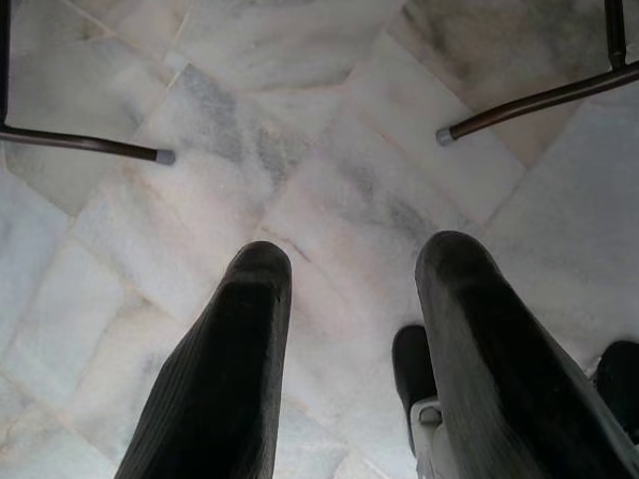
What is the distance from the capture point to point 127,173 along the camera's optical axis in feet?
2.504

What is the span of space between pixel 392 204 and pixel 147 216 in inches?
15.89

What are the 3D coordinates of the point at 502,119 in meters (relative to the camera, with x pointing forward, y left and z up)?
(0.627, -0.257, 0.169)

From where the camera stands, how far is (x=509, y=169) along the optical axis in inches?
26.23

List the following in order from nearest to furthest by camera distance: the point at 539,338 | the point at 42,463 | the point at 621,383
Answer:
1. the point at 539,338
2. the point at 621,383
3. the point at 42,463

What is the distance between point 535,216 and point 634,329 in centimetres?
20.4

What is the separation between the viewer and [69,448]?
0.738 metres

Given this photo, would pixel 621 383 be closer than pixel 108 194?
Yes

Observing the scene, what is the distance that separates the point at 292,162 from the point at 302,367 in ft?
1.050

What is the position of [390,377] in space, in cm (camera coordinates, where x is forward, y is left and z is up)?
(66.7, -10.6, -20.6)

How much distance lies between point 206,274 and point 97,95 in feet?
1.258

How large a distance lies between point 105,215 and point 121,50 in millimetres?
298

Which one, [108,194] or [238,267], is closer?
[238,267]

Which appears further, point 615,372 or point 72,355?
point 72,355

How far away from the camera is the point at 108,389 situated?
73.4 cm

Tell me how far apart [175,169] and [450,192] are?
44.7 cm

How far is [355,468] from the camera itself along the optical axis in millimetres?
661

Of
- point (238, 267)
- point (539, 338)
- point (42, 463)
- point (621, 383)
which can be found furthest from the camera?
point (42, 463)

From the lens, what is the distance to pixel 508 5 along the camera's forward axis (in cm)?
68.7

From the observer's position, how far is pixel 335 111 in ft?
2.342

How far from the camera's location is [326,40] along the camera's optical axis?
2.384 ft

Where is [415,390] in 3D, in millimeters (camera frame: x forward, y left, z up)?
(593, -127, -200)

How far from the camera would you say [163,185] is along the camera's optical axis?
2.457ft
